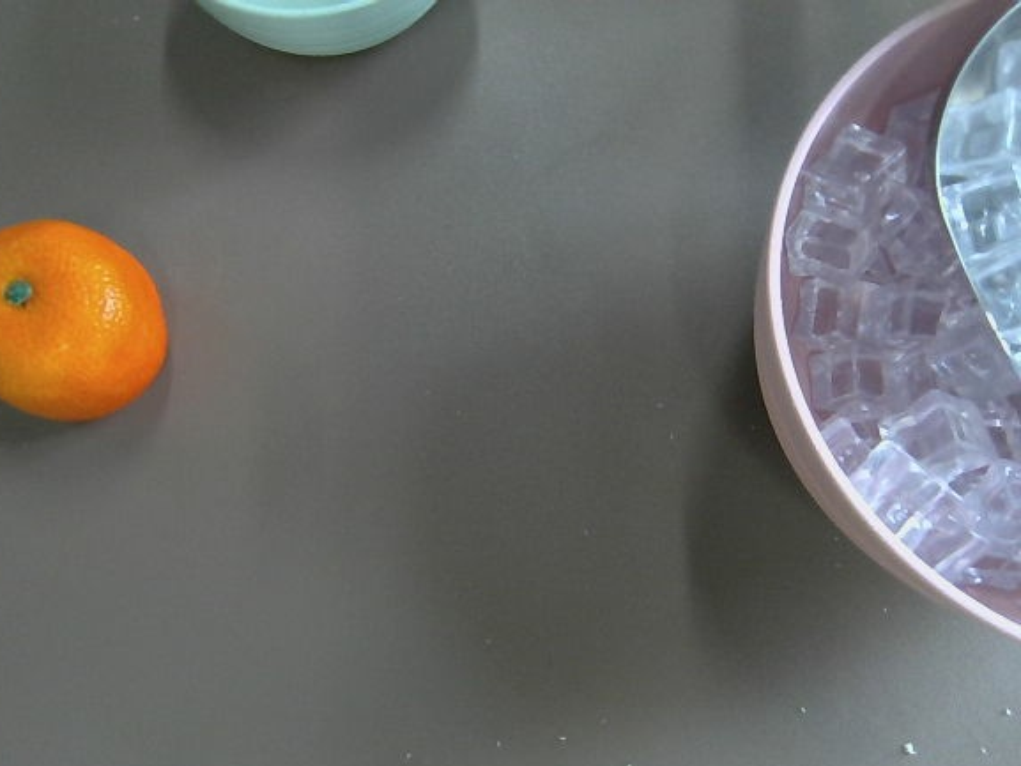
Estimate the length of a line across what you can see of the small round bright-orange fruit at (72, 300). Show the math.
Real size ~ 6.8 cm
Edges: (5, 402), (112, 241)
Size in pixels = sqrt((112 - 5)**2 + (402 - 241)**2) = 193 px
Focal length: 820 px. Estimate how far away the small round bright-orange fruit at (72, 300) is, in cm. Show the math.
Distance = focal length * real size / size in pixels = 820 * 6.8 / 193 = 28.9 cm
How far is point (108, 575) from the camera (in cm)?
31.4
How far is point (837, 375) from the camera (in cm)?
29.2
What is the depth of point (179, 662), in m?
0.307
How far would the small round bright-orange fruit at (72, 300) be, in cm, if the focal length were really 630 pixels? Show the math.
Distance = focal length * real size / size in pixels = 630 * 6.8 / 193 = 22.2 cm
